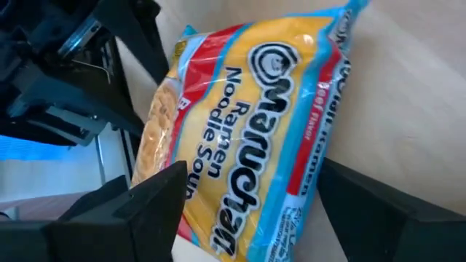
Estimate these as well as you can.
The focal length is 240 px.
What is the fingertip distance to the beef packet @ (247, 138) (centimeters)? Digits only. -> 2.4
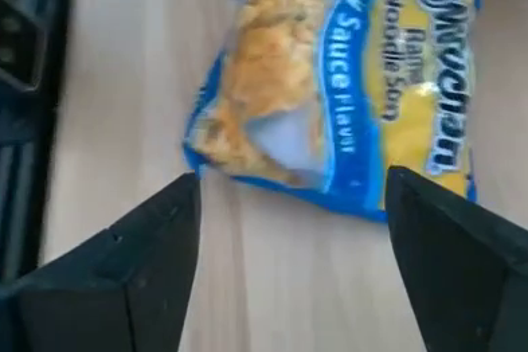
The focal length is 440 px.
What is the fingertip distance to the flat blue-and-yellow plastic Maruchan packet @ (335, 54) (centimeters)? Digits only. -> 6.5
